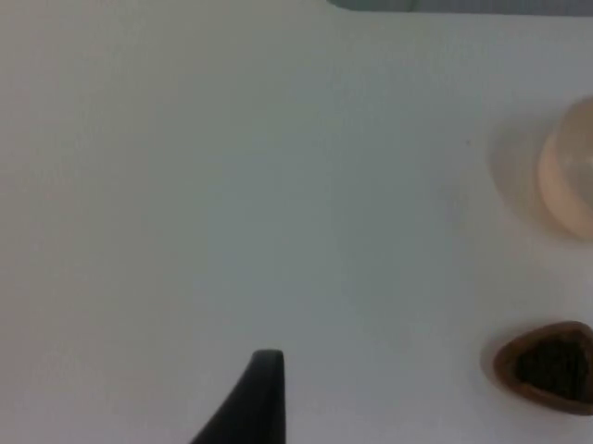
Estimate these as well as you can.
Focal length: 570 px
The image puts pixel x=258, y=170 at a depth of 51.2 cm.
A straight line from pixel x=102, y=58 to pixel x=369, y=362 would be 36.7 cm long.
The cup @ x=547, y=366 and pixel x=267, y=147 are 30.5 cm apart.
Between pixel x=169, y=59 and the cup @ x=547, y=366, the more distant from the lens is pixel x=169, y=59.
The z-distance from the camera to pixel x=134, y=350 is 42.8 cm.
